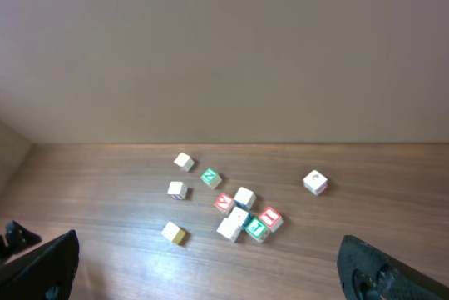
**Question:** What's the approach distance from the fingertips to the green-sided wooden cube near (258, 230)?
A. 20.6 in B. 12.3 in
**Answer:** B.

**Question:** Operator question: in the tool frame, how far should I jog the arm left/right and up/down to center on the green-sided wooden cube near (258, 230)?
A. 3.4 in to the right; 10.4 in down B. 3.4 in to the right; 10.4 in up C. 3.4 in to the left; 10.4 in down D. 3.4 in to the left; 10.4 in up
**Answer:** A.

